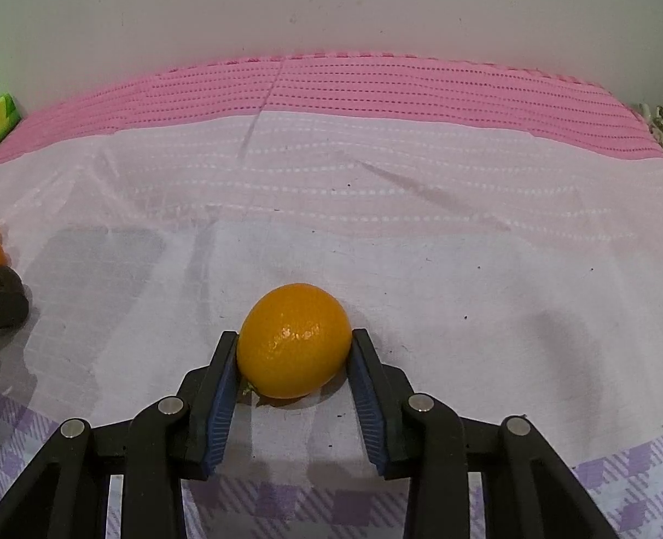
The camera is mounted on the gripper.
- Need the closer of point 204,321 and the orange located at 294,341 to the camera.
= orange located at 294,341
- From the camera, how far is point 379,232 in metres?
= 0.160
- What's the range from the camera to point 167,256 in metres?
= 0.151
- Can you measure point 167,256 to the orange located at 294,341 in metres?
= 0.093
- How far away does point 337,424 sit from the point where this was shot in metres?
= 0.107
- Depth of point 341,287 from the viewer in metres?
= 0.141
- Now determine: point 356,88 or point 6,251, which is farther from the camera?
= point 356,88
